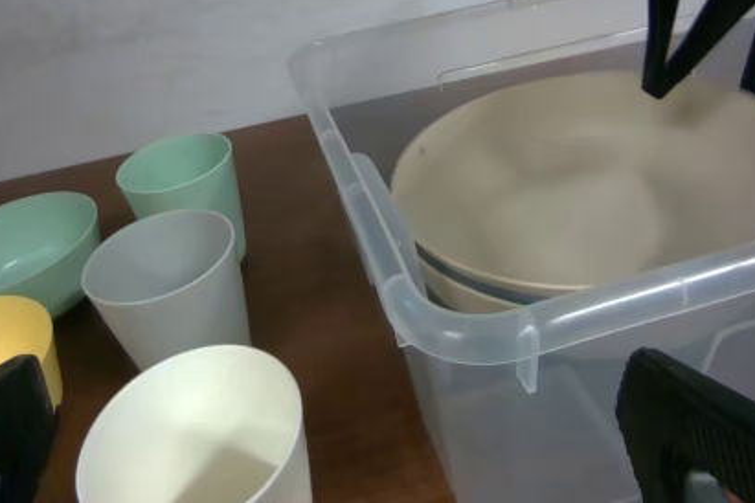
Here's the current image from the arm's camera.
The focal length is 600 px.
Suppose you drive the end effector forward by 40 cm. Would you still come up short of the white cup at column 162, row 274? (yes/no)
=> No.
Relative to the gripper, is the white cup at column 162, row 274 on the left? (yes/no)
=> Yes.
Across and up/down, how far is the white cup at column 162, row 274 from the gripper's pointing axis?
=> Left: 10.0 cm, down: 12.4 cm.
